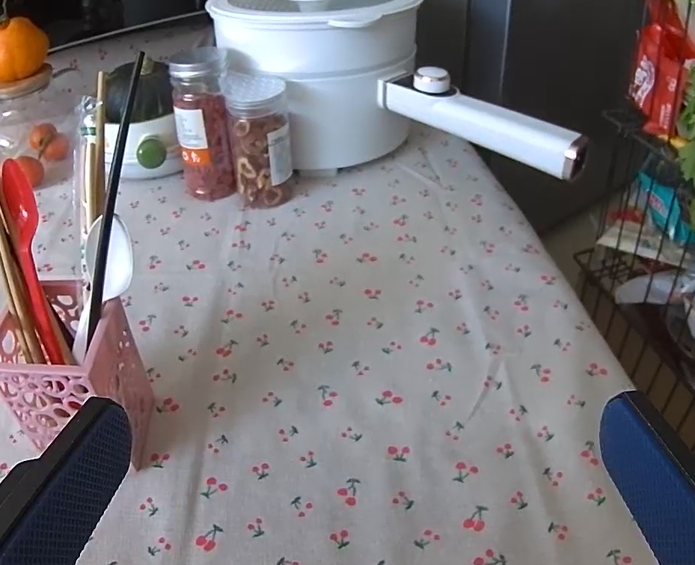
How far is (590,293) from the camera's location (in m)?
0.638

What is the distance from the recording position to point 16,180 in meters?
0.277

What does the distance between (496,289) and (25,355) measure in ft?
1.179

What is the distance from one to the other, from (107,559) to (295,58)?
0.445m

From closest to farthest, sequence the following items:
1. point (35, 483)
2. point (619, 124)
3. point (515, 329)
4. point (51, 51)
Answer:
1. point (35, 483)
2. point (515, 329)
3. point (619, 124)
4. point (51, 51)

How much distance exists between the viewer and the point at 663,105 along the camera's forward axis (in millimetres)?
438

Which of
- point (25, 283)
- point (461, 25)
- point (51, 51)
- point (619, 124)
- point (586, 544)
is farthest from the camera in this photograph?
point (461, 25)

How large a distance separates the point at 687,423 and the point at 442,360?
1.045 feet

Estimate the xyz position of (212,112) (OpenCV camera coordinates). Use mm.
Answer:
(-131, -161, 510)

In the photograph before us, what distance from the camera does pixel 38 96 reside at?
1.808 ft

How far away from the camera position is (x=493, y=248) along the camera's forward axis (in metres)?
0.500

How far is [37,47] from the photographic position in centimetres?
51.9

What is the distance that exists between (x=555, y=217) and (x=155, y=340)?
0.810m

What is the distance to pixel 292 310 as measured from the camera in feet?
1.465

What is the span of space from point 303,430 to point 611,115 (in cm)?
44.5

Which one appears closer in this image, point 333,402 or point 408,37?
point 333,402

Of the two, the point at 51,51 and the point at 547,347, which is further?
the point at 51,51

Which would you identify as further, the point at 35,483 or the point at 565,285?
the point at 565,285

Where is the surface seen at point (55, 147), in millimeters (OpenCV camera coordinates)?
(-370, -161, 622)

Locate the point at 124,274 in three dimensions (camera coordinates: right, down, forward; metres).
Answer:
(-0.121, -0.003, 0.287)

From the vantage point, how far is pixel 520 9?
0.650 meters

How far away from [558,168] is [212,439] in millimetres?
347

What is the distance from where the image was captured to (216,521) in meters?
0.302
